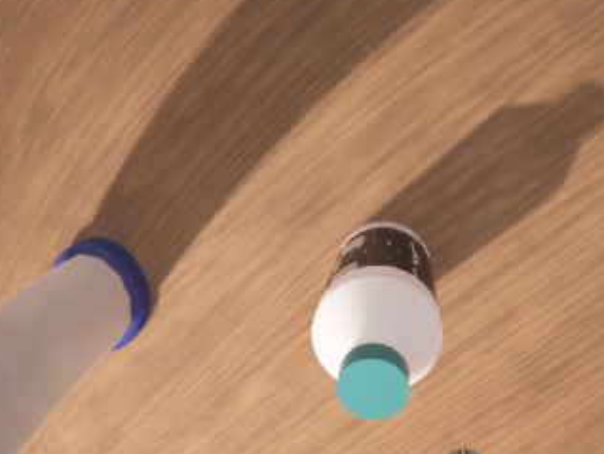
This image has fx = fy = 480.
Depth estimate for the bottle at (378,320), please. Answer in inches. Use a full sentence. The range from the camera to the bottle at (378,320) is 8.0 inches.
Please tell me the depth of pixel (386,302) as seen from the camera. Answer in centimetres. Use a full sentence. Pixel (386,302) lies at roughly 20.8 centimetres from the camera.
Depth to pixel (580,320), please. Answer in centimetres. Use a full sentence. In this image, the depth of pixel (580,320) is roughly 30.6 centimetres.
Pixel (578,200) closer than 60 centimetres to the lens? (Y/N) Y.
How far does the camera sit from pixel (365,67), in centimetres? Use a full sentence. The z-distance from the camera to pixel (365,67) is 29.6 centimetres.
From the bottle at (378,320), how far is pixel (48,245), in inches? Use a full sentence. The real-world distance between the bottle at (378,320) and pixel (48,245) is approximately 12.1 inches.
